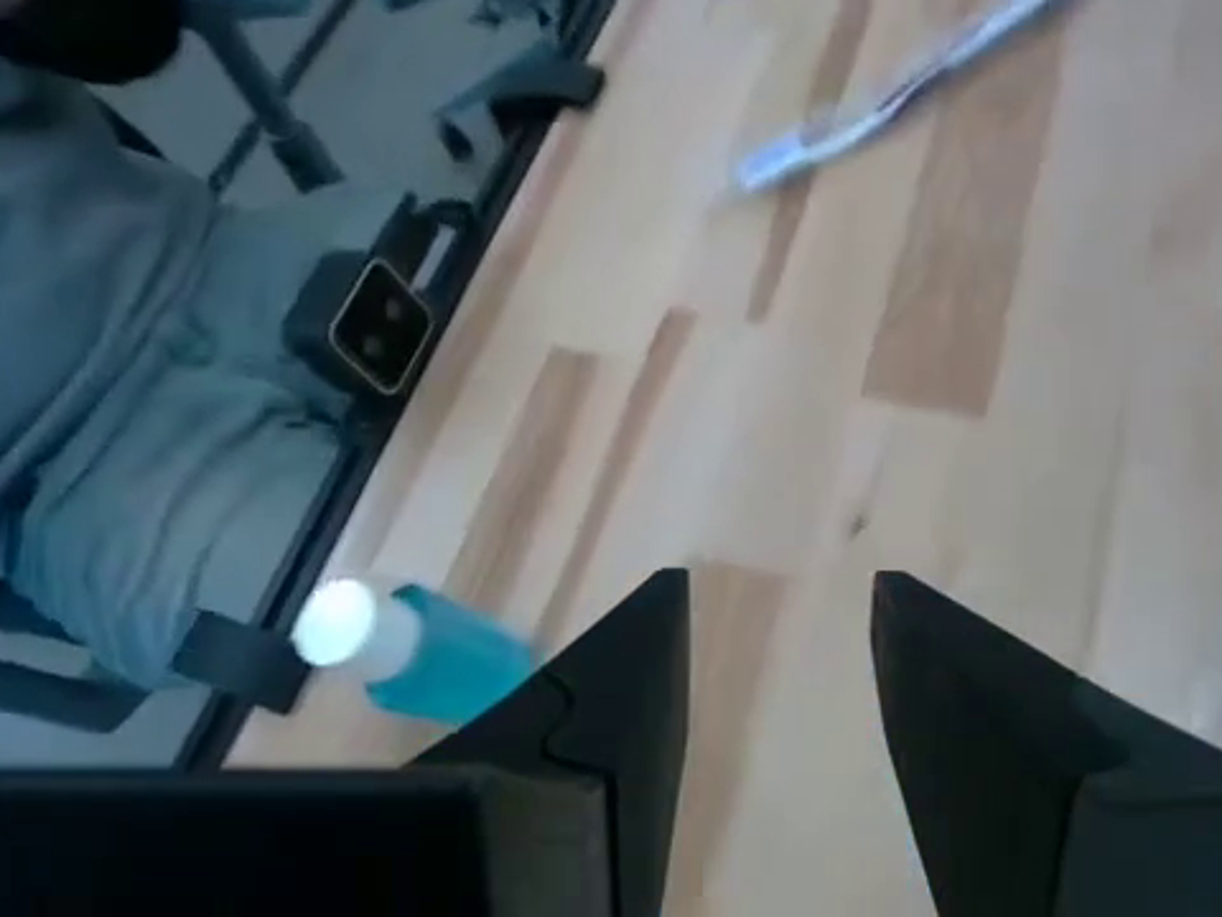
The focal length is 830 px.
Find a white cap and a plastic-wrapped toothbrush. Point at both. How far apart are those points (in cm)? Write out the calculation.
White cap: at (355, 635), depth ≈ 20.8 cm
Plastic-wrapped toothbrush: at (841, 128), depth ≈ 36.0 cm
Offset across the image ≈ 24.0 cm
Depth offset = 36.0 - 20.8 = 15.2 cm
Total distance = √(offset across the image² + depth offset²) = √(24.0² + 15.2²) = 28.4 cm
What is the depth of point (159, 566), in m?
0.338
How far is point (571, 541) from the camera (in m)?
0.304
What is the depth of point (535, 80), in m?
0.417
